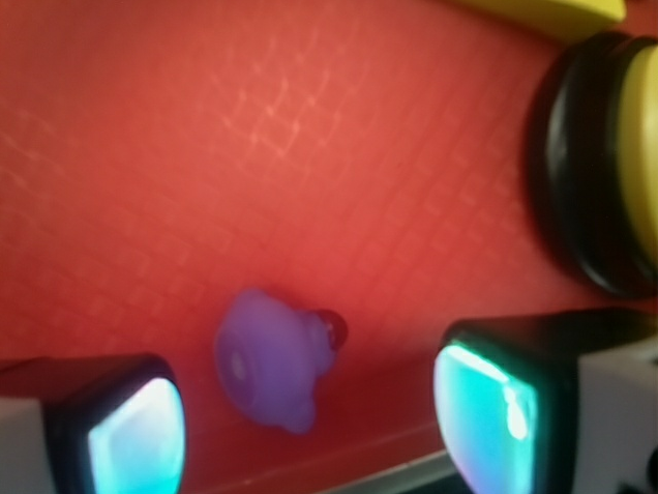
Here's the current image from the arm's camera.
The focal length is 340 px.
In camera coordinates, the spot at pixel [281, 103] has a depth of 9.0 centimetres.
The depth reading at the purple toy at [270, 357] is 7.3 centimetres.
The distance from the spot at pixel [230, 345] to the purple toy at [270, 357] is 1.1 centimetres.
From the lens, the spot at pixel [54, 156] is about 8.2 centimetres away.
